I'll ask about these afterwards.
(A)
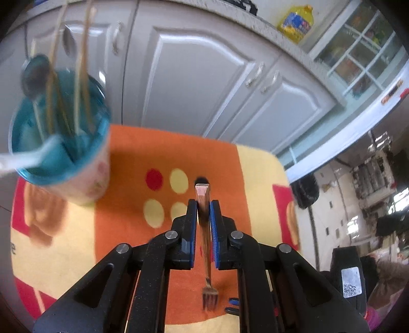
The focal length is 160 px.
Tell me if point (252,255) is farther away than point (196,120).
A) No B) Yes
A
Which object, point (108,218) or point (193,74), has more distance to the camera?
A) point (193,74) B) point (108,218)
A
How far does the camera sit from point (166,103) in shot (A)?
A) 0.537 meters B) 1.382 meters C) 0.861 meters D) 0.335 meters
A
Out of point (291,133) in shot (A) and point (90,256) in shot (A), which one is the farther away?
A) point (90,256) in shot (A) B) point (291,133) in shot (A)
B
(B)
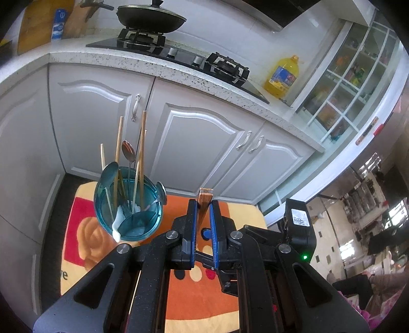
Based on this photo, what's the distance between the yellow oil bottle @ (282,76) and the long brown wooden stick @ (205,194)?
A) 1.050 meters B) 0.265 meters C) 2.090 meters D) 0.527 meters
A
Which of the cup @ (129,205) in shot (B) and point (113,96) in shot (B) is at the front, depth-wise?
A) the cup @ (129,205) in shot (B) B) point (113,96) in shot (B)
A
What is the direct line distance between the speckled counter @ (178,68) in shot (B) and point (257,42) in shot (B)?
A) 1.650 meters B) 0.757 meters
B
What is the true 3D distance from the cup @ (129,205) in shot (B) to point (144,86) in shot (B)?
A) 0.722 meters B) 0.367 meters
B
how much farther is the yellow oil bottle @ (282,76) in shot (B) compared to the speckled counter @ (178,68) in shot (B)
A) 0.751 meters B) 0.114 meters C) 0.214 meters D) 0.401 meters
D
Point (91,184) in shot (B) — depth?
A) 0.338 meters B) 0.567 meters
A
